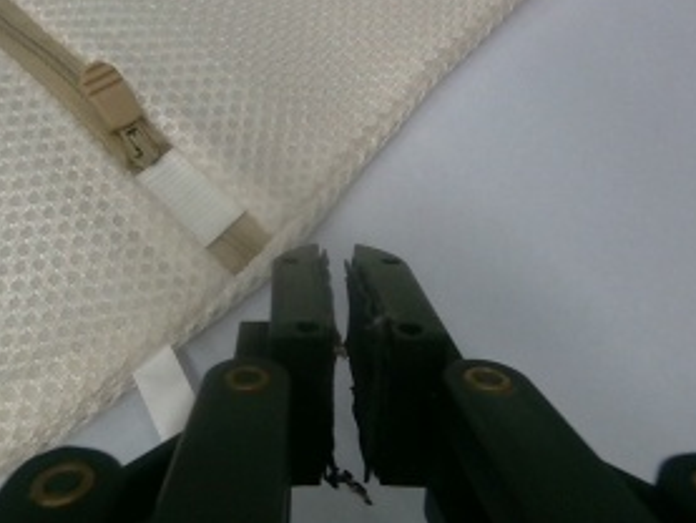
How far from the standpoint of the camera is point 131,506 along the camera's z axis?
0.199 feet

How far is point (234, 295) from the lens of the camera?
117 mm

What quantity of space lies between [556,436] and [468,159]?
112 mm

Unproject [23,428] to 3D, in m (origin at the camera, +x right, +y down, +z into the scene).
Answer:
(-0.063, 0.032, 0.098)

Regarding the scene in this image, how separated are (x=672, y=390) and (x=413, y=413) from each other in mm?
106

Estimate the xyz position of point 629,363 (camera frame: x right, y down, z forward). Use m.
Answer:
(0.073, 0.027, 0.153)

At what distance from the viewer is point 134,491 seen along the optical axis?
0.061 metres

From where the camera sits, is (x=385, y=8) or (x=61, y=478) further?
(x=385, y=8)

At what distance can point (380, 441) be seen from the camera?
0.080 metres

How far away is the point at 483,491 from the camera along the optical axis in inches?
2.44

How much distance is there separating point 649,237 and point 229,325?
12.4 centimetres

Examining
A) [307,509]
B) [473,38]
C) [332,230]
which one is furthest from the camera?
[473,38]

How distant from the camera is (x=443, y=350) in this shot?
78mm

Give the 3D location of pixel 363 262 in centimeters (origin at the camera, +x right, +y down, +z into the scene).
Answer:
(0.2, 0.0, 9.9)

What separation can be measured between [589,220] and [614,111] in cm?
3.9

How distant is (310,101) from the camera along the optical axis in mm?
152

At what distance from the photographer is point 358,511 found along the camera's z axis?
0.122m

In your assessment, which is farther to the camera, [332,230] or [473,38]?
[473,38]

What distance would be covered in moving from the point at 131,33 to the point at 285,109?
0.156 ft

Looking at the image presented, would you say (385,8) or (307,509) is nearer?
(307,509)

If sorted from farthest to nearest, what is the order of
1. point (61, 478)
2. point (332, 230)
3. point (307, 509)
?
point (332, 230)
point (307, 509)
point (61, 478)

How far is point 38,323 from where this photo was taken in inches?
4.73

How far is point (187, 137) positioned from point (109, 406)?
7.0cm
